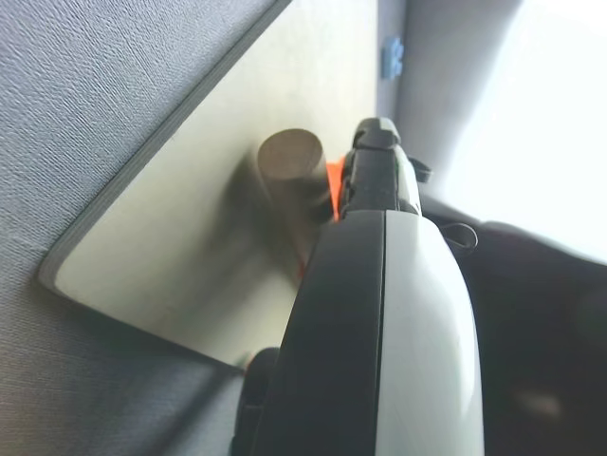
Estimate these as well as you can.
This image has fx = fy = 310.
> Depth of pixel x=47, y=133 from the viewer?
about 6.9 centimeters
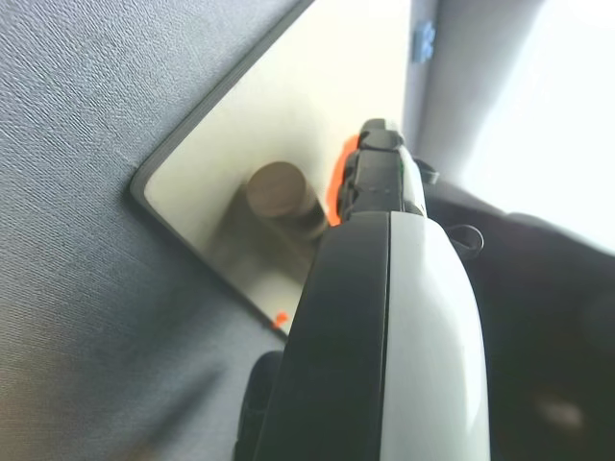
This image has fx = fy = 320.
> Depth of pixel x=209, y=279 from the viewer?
about 14.3 centimeters
